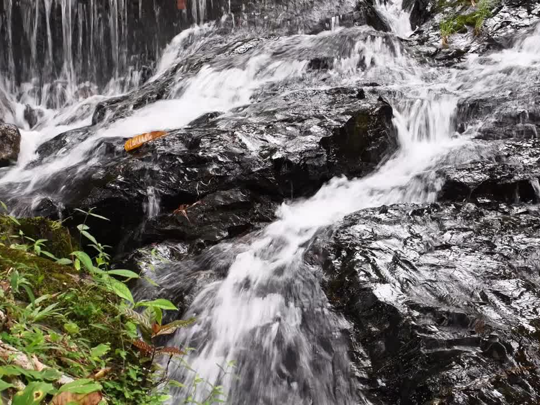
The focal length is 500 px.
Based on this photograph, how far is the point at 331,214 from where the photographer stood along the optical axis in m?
5.20

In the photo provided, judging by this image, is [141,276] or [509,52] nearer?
[141,276]

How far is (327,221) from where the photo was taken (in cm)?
499

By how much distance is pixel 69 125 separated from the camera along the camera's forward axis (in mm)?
10030

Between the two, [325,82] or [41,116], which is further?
[41,116]

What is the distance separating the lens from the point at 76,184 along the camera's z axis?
5729mm

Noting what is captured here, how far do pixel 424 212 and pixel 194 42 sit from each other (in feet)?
30.9

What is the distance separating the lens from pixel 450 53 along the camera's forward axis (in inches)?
360

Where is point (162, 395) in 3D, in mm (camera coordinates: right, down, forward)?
(-445, 800, 2064)

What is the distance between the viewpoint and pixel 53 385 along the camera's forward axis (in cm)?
172

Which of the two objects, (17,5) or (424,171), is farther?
(17,5)

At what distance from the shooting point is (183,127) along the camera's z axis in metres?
6.78

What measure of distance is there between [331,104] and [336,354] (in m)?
3.97

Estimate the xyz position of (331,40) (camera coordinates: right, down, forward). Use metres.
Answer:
(1.14, -3.01, 9.23)

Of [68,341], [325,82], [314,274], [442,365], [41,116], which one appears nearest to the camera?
[68,341]

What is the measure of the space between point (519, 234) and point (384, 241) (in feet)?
3.76

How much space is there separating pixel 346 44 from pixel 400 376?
23.6ft

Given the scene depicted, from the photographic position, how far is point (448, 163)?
5.53 m

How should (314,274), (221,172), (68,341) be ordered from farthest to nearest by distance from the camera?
(221,172) → (314,274) → (68,341)

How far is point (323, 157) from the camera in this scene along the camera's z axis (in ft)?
18.6

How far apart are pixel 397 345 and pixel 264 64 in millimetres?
6936

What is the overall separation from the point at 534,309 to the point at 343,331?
4.05ft

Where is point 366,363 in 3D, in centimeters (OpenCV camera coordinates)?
(58, 97, 299)
